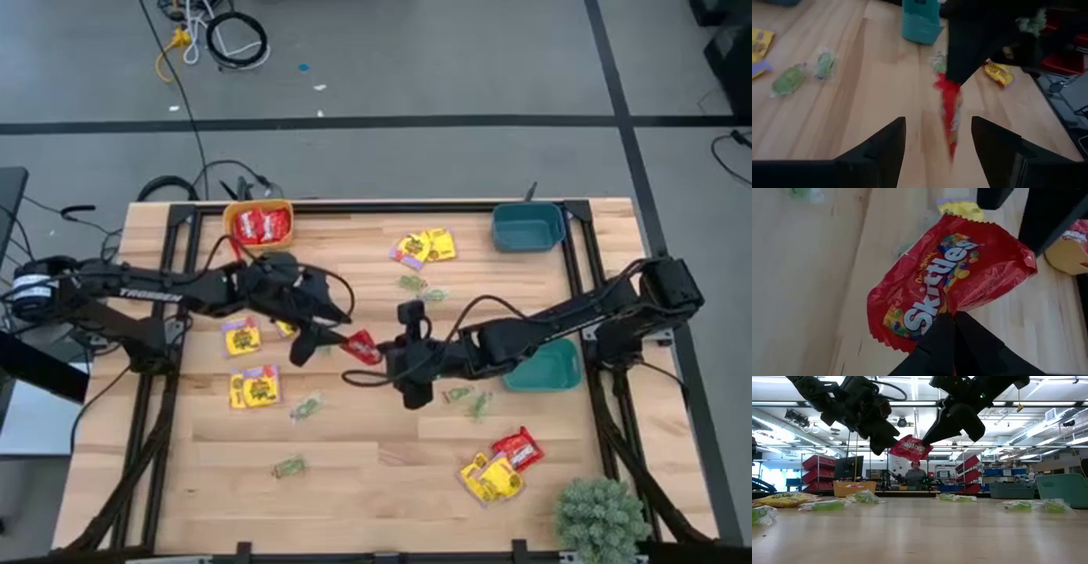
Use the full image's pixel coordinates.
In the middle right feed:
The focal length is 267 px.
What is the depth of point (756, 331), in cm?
18.0
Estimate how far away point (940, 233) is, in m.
0.139
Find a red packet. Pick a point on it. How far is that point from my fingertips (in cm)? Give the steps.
Where the fingertips would meet: pixel (947, 323), depth: about 10.9 cm
Red packet: pixel (944, 280), depth: about 11.9 cm
Forward = object depth - fingertip depth = 11.9 - 10.9 = 1.0 cm
Right of the fingertips: about 0.0 cm
Down from the fingertips: about -1.7 cm
Straight-line distance = sqrt(forward^2 + right^2 + down^2) = sqrt(1.0^2 + 0.0^2 + (-1.7)^2) = 2.0 cm
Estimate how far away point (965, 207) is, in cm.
35.0
